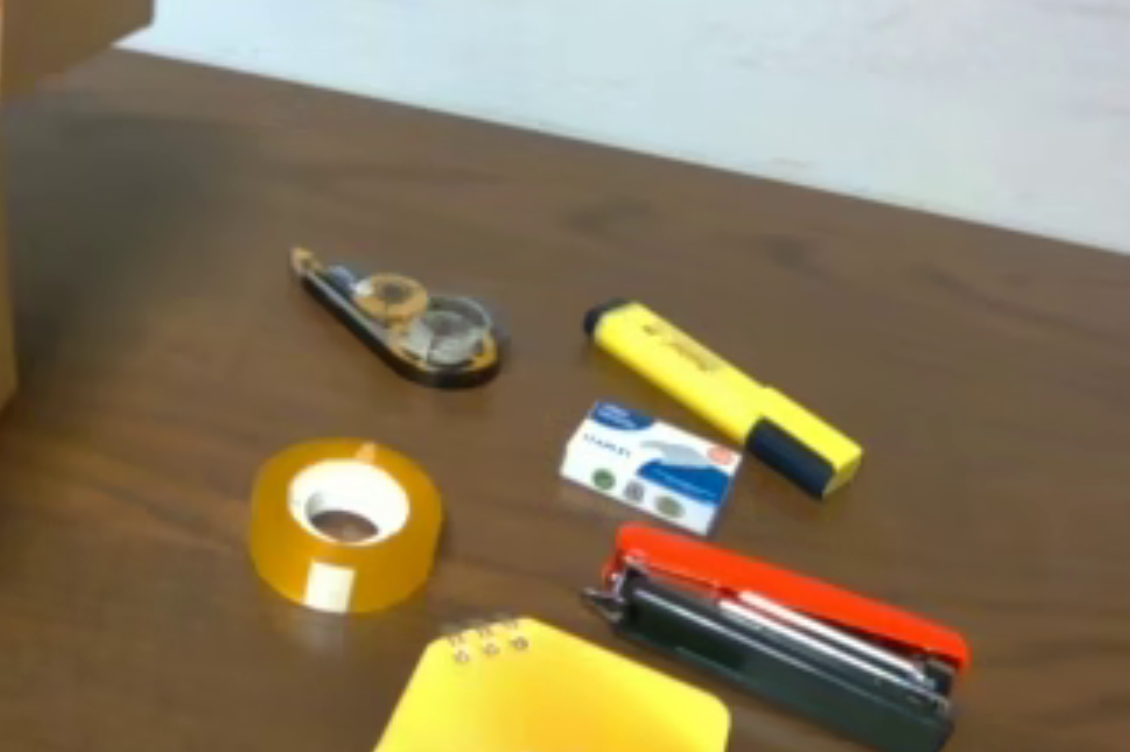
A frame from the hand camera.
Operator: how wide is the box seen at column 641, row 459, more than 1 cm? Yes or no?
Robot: yes
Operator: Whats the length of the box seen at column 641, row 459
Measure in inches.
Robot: 2.0 in
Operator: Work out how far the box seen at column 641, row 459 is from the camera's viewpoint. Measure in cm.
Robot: 36.8 cm
